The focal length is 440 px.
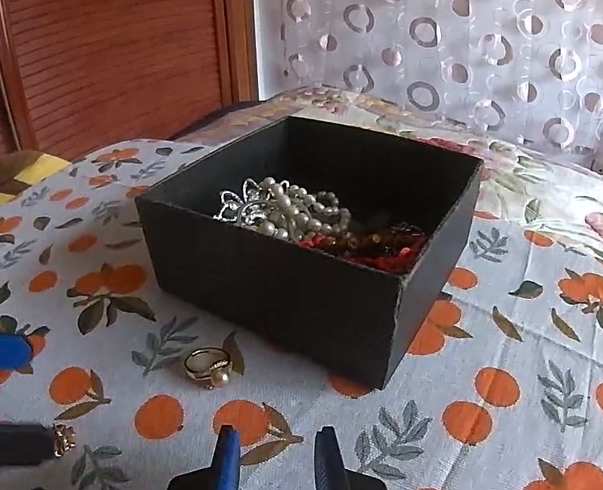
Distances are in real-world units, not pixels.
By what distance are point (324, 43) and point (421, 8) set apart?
1.725 ft

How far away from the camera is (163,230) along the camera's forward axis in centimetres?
18.6

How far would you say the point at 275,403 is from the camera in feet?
0.524

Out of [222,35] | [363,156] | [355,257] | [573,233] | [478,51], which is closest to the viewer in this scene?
[355,257]

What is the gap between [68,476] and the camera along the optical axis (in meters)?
0.129

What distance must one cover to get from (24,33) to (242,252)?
2.887ft

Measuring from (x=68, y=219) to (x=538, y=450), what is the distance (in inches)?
12.86

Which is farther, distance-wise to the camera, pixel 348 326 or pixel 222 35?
pixel 222 35

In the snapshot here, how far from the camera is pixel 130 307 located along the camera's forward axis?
0.208 m

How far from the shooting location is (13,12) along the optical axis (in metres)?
0.644

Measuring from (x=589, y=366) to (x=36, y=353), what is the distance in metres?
0.272

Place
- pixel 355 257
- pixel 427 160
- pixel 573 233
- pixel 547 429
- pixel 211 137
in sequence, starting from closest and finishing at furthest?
pixel 547 429
pixel 355 257
pixel 427 160
pixel 573 233
pixel 211 137

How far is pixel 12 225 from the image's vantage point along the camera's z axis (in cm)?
29.8

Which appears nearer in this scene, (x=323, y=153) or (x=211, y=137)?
(x=323, y=153)

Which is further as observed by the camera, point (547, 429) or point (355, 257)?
point (355, 257)

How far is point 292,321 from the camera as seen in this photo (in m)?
0.169

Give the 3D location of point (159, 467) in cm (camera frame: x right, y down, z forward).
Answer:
(-5.1, 7.8, 13.5)

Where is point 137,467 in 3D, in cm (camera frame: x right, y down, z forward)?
(-6.0, 7.9, 13.5)

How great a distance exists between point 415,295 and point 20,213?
324 millimetres

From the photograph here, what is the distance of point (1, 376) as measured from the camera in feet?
0.555

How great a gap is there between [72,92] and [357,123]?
2.505ft

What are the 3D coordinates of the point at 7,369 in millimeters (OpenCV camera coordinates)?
(-146, 55, 173)

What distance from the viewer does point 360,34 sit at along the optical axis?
1934 mm
